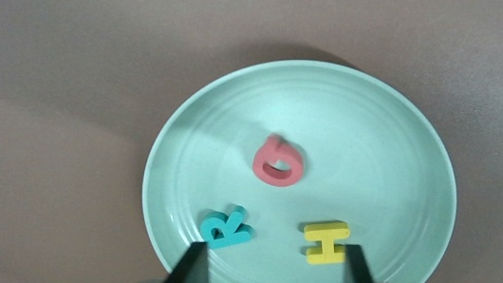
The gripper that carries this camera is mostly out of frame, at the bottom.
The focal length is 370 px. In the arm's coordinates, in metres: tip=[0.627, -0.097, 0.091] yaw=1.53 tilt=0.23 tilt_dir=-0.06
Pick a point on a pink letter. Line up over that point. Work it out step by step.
Pink letter: at (279, 161)
Where the gripper would land: (283, 185)
Error right in the picture ~ -0.003 m
Error up in the picture ~ 0.015 m
Picture right, in the arm's axes = (cos(yaw), sin(yaw)) = (cos(1.53), sin(1.53)) = (0.041, 0.999)
Picture up, in the arm's axes = (-sin(yaw), cos(yaw)) = (-0.999, 0.041)
Move = error right * picture right + error up * picture up = -0.003 * (0.041, 0.999) + 0.015 * (-0.999, 0.041) = (-0.015, -0.002) m
New position = tip + move = (0.627, -0.097) + (-0.015, -0.002) = (0.612, -0.099) m
Length of the move = sqrt((-0.015)**2 + (-0.002)**2) = 0.015 m
Already lined up (within 0.02 m)? 0.015 < 0.02, so yes
